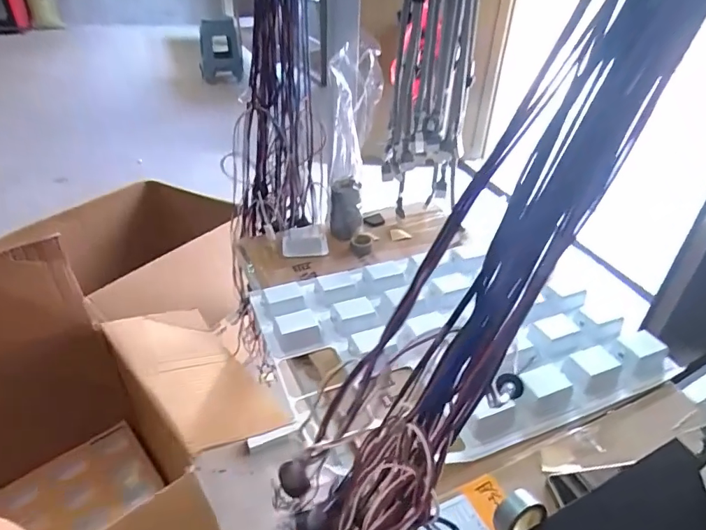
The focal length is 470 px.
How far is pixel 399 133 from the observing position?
0.79 meters

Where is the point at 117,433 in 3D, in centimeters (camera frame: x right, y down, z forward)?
(-50.5, 36.1, 100.1)

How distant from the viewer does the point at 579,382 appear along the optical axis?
22.54 inches

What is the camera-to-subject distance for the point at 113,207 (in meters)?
1.20

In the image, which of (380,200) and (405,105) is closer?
(405,105)

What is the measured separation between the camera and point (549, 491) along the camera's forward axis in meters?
0.49

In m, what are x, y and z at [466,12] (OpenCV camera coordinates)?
(0.175, -0.389, 0.722)

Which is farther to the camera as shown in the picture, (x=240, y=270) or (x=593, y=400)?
(x=240, y=270)

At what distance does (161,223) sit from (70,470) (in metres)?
0.59

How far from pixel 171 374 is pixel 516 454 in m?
0.57

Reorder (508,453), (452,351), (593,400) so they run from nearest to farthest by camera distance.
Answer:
(452,351) → (508,453) → (593,400)

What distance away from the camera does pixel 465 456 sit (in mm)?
512

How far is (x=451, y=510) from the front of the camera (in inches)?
18.16

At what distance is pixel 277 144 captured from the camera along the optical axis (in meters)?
0.82

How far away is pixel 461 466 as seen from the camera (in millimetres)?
500

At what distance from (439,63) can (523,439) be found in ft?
1.89

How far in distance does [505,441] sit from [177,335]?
644mm

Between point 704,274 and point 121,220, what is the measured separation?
4.257 ft

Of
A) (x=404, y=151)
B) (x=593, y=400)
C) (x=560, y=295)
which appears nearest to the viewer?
(x=593, y=400)

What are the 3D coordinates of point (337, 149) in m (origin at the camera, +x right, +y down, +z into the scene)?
(-0.029, -0.209, 0.851)

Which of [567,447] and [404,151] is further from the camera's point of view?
[404,151]

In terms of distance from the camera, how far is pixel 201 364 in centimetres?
84.6

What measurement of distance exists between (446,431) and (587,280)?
590 millimetres
